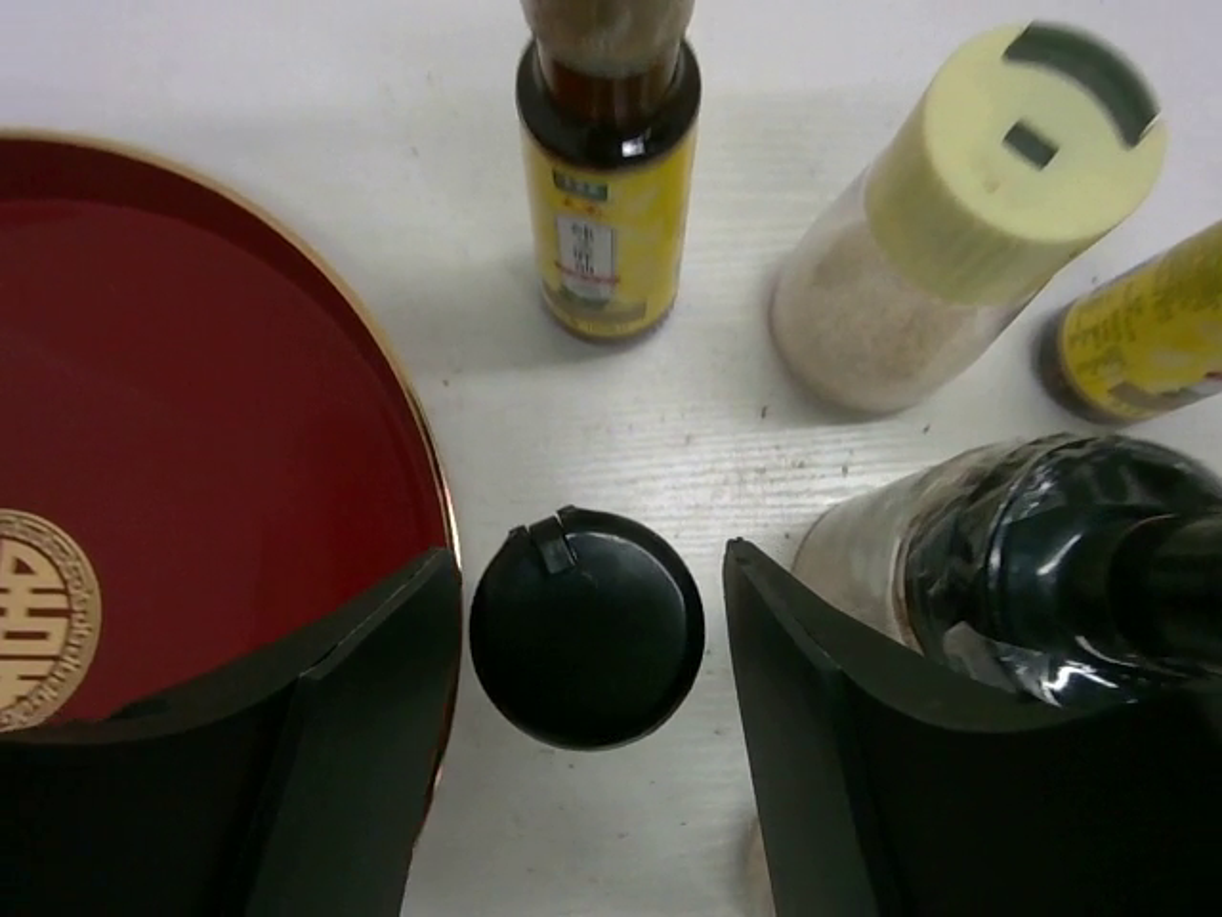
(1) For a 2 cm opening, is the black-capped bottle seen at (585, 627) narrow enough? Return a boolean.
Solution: false
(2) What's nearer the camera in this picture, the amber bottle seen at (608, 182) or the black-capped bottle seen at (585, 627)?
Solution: the black-capped bottle
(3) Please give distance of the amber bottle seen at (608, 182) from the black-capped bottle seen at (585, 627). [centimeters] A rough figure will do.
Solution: 9 cm
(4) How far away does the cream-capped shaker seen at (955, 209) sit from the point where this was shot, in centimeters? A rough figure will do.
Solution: 14 cm
